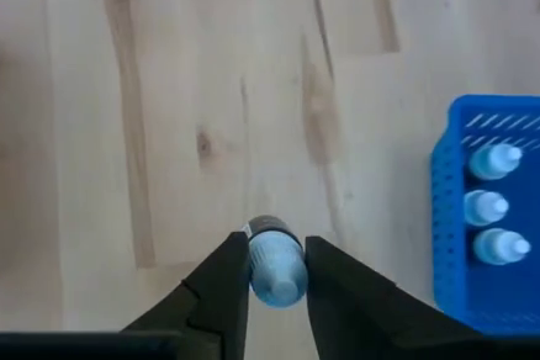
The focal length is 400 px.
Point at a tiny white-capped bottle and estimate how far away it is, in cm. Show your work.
Pixel: (501, 247)
Edge pixels: (502, 229), (502, 264)
Size in the image = 264 - 229 = 35 px
Real size: about 1.6 cm
Distance from the camera = focal length * real size / size in the image = 400 * 1.6 / 35 = 18.3 cm
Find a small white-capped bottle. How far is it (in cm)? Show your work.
Pixel: (487, 206)
Edge pixels: (486, 191), (486, 225)
Size in the image = 225 - 191 = 34 px
Real size: about 1.6 cm
Distance from the camera = focal length * real size / size in the image = 400 * 1.6 / 34 = 18.8 cm
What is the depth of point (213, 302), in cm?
6.8
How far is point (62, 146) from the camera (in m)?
0.25
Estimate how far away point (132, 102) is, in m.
0.25
